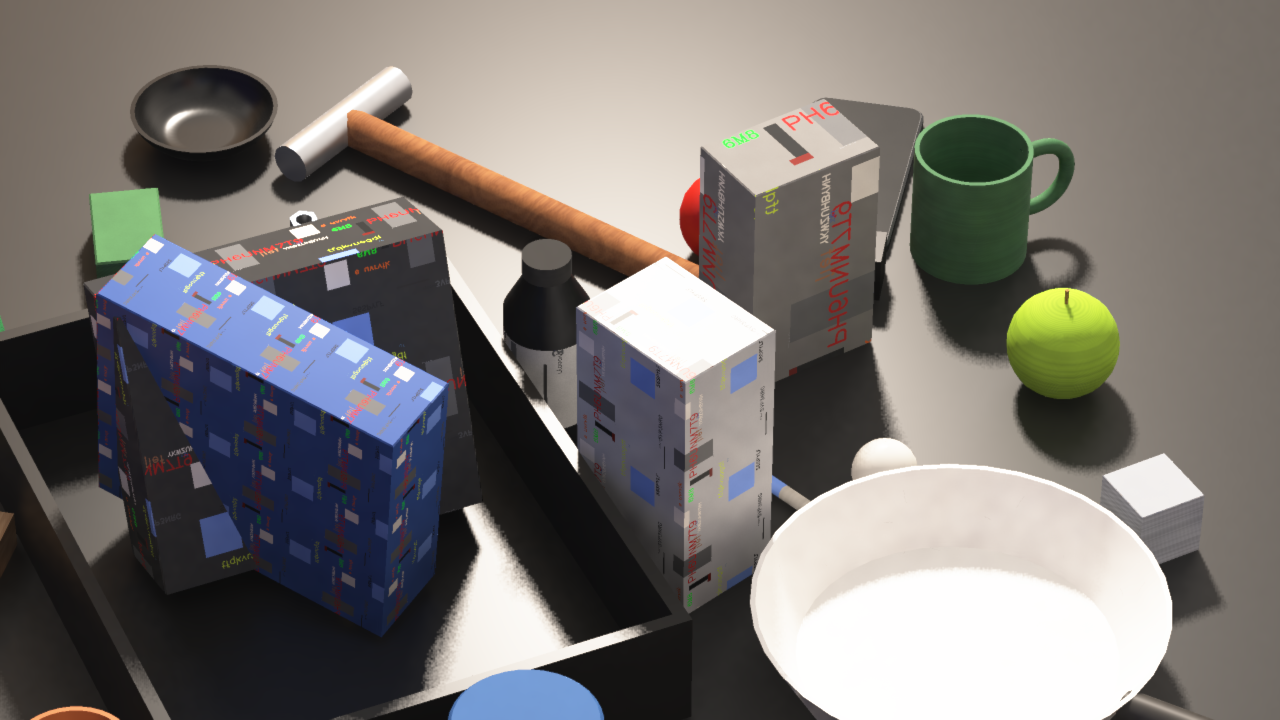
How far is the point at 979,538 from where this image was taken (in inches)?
104.21

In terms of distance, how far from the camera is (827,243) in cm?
272.7

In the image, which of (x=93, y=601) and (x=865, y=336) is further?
(x=865, y=336)

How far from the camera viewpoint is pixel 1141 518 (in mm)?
2612

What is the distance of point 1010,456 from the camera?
2718 mm

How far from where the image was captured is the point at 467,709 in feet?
7.750

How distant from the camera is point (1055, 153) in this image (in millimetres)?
2853

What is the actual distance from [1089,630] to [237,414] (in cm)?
50.7

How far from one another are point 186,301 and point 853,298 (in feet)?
1.510

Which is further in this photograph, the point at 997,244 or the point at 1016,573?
the point at 997,244

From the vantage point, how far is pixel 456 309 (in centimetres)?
273.0

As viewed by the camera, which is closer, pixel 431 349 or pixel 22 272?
pixel 431 349

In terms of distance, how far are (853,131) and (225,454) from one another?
445 mm

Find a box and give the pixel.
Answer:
(680,423)

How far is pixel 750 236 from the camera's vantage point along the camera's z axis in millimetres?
2691

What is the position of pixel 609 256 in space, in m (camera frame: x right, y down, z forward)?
(-0.019, -0.066, 2.842)

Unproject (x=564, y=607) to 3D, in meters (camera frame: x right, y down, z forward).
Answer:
(-0.044, 0.144, 2.610)

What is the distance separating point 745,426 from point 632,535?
0.089 m
